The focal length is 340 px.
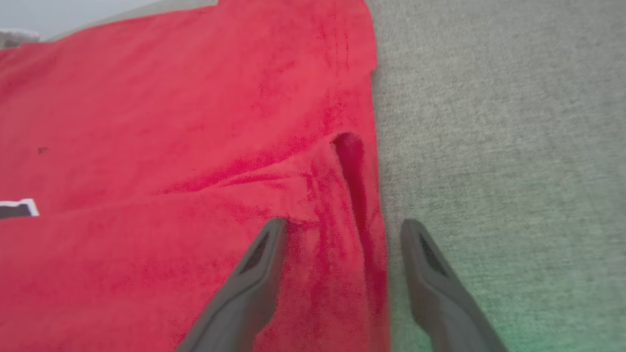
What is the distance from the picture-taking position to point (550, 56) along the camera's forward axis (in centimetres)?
12.7

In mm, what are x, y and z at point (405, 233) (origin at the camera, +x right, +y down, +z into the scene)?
(26, 16, 95)

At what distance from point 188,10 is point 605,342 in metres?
0.247

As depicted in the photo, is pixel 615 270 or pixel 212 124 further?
pixel 212 124

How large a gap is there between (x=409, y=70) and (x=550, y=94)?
0.055 m

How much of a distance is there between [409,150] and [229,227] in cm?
6.9

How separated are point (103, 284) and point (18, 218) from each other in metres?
0.064

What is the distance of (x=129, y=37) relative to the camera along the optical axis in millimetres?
209

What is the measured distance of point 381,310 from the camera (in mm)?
94

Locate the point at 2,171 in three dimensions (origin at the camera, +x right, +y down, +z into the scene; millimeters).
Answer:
(-155, -2, 174)

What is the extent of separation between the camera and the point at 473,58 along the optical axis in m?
0.137

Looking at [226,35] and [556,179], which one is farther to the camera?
[226,35]

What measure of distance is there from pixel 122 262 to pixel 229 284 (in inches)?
2.29

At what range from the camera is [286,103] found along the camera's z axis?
0.140m

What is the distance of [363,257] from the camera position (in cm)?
9.8

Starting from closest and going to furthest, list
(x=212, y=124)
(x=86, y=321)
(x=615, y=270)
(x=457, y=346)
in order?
1. (x=457, y=346)
2. (x=615, y=270)
3. (x=86, y=321)
4. (x=212, y=124)

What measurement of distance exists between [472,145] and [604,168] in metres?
0.041

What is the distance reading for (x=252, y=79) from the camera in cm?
15.1

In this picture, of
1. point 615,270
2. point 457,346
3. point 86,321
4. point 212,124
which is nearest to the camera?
point 457,346

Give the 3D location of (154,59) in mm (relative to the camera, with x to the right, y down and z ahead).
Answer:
(-87, -64, 189)

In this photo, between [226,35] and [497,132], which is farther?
[226,35]

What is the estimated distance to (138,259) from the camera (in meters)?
0.116

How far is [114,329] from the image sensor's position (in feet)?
0.351
